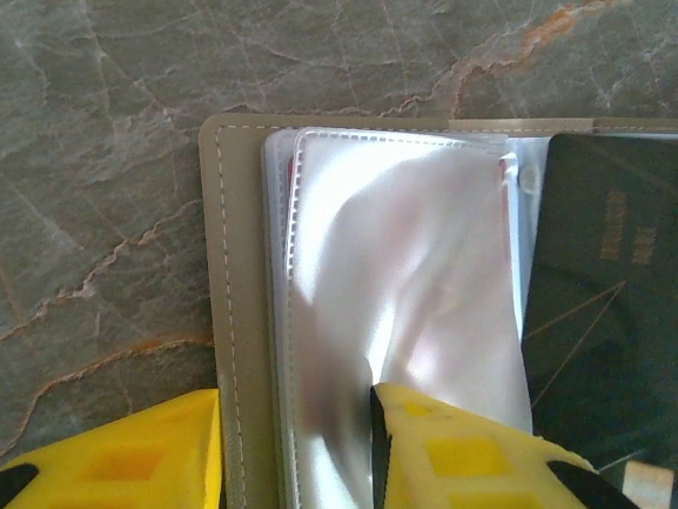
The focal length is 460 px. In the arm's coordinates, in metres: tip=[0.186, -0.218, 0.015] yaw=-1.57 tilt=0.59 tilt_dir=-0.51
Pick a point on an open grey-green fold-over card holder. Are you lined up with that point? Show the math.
Open grey-green fold-over card holder: pixel (234, 312)
Where the gripper would land: (302, 412)
Error right in the image ≈ -0.013 m
Error up in the image ≈ 0.021 m
Image right, in the arm's axes = (cos(yaw), sin(yaw)) = (cos(-1.57), sin(-1.57)) = (0.001, -1.000)
Image up, in the arm's axes = (-sin(yaw), cos(yaw)) = (1.000, 0.001)
Move = error right × image right + error up × image up = -0.013 × (0.001, -1.000) + 0.021 × (1.000, 0.001) = (0.021, 0.013) m
New position = tip + move = (0.186, -0.218) + (0.021, 0.013) = (0.207, -0.205) m
Distance to move = √(0.021² + 0.013²) = 0.025 m
Lined up (within 0.02 m)? 0.025 ≥ 0.02, so no
